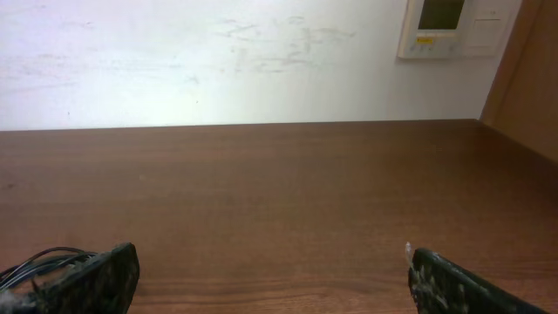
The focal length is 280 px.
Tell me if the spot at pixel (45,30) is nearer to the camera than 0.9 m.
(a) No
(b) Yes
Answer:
(b) Yes
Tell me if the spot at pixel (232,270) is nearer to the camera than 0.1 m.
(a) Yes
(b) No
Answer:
(b) No
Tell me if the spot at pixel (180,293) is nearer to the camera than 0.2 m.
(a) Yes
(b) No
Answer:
(b) No
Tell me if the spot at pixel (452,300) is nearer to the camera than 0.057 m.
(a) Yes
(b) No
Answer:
(b) No
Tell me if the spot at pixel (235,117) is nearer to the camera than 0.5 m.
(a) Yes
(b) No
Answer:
(b) No
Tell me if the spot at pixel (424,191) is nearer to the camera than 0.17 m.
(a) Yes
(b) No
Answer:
(b) No
